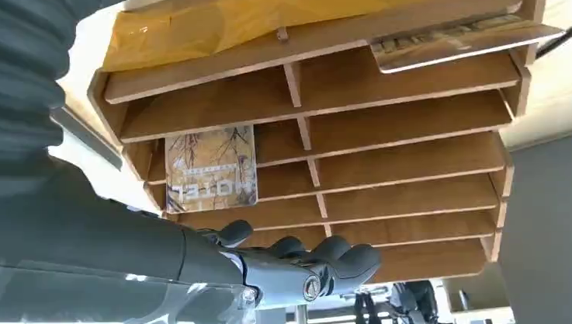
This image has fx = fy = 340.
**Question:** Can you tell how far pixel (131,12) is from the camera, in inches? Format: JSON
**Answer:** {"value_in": 8.1}

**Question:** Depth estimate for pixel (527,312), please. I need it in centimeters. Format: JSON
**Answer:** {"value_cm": 26.6}

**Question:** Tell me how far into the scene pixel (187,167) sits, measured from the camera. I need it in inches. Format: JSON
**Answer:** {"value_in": 7.8}

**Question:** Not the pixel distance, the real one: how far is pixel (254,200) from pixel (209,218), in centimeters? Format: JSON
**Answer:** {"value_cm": 6.2}

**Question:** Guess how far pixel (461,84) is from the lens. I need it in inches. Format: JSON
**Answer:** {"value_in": 6.1}

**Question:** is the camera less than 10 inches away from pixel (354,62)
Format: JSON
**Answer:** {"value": true}

